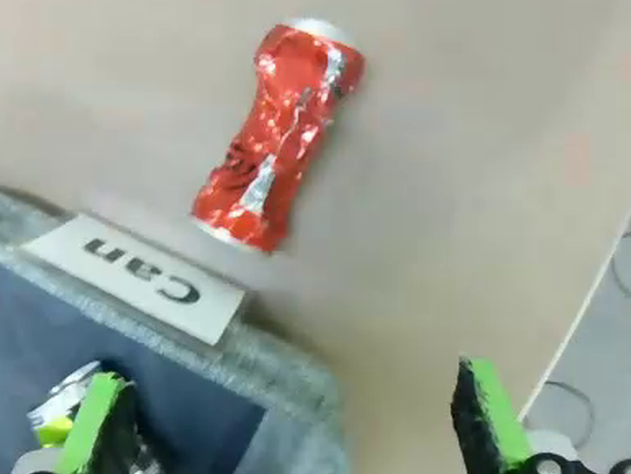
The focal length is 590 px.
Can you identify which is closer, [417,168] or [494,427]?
[494,427]

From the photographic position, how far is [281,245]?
0.345 meters

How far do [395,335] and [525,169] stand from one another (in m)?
0.128

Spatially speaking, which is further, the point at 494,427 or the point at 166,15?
the point at 166,15

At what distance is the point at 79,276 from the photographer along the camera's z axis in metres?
0.272

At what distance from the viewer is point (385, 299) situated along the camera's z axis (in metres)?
0.350

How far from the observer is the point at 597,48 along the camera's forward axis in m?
0.343

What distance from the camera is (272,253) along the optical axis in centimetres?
34.6

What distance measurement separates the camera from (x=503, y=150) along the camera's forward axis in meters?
0.346

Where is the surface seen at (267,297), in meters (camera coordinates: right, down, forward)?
(-0.028, 0.036, 0.349)

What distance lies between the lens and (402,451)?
356 mm

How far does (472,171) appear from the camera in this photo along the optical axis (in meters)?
0.346

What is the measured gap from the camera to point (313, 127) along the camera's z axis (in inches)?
11.86

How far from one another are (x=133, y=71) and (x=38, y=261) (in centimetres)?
13.7

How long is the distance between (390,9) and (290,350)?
0.209 meters

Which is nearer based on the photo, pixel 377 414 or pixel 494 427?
pixel 494 427

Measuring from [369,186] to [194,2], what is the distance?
0.506ft

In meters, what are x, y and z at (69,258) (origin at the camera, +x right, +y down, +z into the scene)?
(-0.125, 0.011, 0.283)

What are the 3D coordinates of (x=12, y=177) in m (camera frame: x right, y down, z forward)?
(-0.192, -0.037, 0.342)

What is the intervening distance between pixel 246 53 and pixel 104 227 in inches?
5.30

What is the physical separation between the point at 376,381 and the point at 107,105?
235 mm
